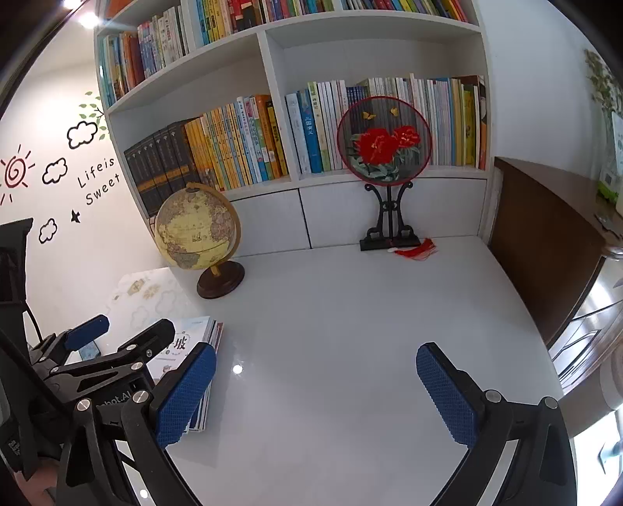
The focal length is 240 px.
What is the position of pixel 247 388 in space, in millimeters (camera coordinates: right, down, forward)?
(-114, 191, 363)

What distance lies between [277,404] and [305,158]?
0.522 meters

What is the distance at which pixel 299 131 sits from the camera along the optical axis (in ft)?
1.587

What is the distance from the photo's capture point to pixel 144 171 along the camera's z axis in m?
0.511

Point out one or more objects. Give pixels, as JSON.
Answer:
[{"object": "phone", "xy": [88, 351]}]

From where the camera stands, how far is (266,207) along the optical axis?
0.575 metres

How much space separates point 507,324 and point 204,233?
62.1cm

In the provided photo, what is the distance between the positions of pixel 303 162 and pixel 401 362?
1.579 feet

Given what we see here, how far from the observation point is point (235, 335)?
0.457 metres

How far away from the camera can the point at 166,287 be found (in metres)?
0.630

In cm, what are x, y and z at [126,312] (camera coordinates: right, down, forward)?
(-58.5, 11.6, 57.1)

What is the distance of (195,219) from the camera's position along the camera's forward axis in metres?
0.421

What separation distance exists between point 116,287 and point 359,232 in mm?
910

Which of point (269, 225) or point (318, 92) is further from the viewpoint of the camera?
point (269, 225)

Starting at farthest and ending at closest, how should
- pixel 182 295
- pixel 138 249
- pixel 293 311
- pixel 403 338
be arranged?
pixel 138 249
pixel 182 295
pixel 293 311
pixel 403 338

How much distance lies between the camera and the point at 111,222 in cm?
131.8

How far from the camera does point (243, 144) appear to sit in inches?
19.97

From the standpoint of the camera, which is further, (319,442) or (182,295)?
(182,295)
